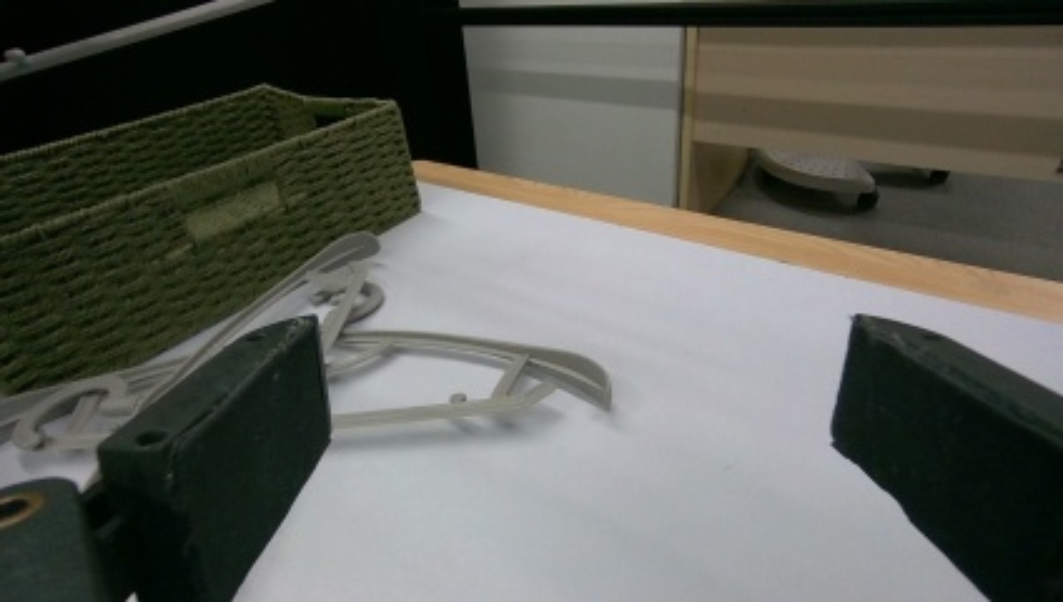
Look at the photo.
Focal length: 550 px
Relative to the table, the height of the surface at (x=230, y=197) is 9.5 cm.
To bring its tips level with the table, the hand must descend 17.7 cm.
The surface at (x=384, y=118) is 11.1 cm above the table.
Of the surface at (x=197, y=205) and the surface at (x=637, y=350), the surface at (x=197, y=205) is higher.
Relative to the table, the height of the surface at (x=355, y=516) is 0.0 cm.
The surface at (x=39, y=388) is 1.9 cm above the table.
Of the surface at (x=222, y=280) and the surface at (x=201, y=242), the surface at (x=201, y=242) is higher.
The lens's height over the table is 24.6 cm.
